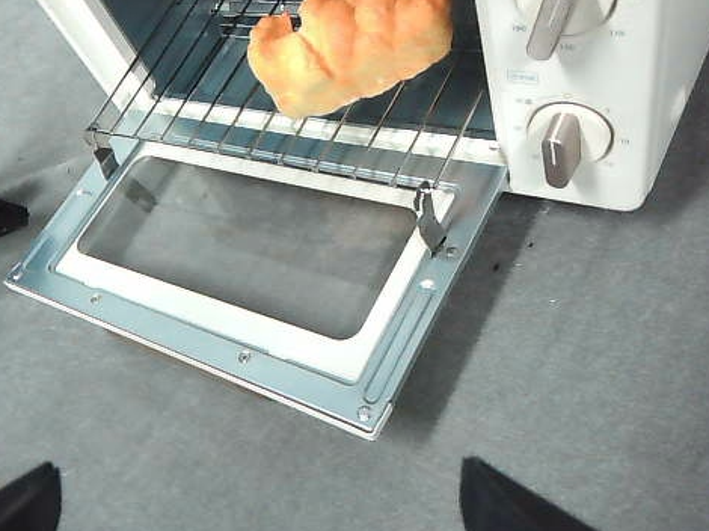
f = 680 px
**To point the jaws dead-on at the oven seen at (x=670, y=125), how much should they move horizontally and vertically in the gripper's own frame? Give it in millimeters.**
194 millimeters right, then 40 millimeters up.

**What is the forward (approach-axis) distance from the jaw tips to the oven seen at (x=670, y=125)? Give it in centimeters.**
23.0 centimeters.

